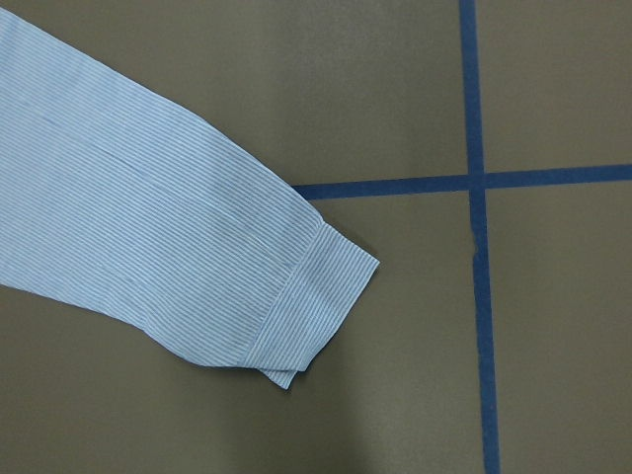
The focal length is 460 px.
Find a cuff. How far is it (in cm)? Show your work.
Position in the image: (334, 271)
Edge pixels: (274, 370), (351, 242)
Apparent size = √((351 − 274)² + (370 − 242)²) = 149 px
True size ≈ 9.0 cm
Depth = focal length × true size ÷ apparent size = 460 × 9.0 ÷ 149 = 27.8 cm
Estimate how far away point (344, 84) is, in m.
0.28
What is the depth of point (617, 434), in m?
0.26
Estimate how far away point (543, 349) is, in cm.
26.9
